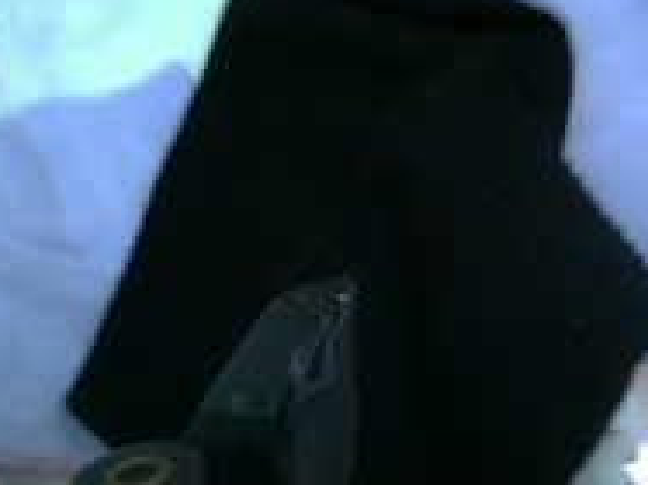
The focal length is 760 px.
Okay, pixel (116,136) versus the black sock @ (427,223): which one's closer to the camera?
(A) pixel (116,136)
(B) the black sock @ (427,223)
B

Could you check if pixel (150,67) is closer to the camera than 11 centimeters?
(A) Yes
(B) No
B

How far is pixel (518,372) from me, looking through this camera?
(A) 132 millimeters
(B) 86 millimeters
A

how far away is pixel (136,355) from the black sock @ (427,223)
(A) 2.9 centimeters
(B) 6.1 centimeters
B

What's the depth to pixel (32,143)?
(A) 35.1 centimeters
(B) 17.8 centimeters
B

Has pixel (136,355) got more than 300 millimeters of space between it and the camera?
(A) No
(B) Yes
A

